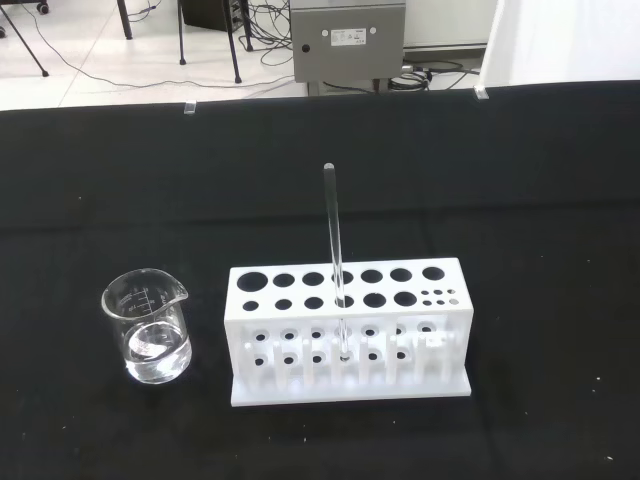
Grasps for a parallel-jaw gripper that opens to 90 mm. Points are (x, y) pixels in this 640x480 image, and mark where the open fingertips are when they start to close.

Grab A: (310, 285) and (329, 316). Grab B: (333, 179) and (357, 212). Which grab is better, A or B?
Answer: B

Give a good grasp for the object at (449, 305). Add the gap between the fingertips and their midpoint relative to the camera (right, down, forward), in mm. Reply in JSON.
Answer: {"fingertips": [[336, 185], [343, 206]], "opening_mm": 28, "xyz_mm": [13, -35, 474]}

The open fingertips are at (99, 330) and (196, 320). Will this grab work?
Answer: Yes

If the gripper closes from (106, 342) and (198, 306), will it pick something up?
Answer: Yes

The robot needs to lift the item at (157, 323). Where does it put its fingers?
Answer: [[101, 329], [195, 298]]

